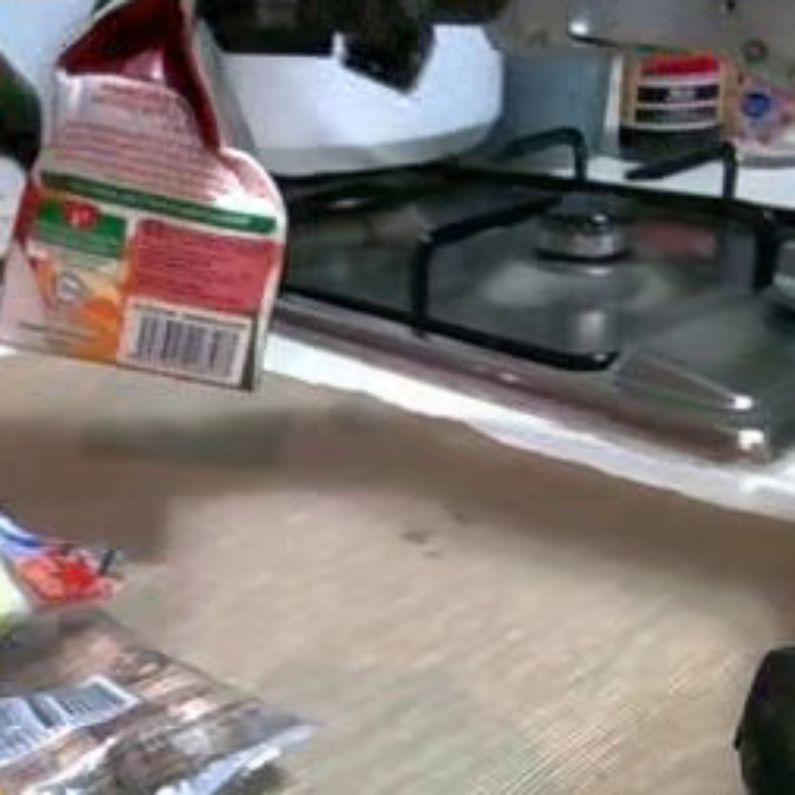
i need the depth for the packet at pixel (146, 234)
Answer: about 28.7 cm
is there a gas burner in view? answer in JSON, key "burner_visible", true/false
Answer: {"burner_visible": true}
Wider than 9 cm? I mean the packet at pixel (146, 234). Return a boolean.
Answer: false
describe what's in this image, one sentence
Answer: A somewhat blurry close view of a kitchen counter with a wood-look surface, a few food packages on the left and a gas hob with black pan supports behind.
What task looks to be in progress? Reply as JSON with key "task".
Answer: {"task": "handling food packages at a kitchen counter"}
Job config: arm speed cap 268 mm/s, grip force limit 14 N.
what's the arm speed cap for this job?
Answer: The arm speed cap is 268 mm/s.
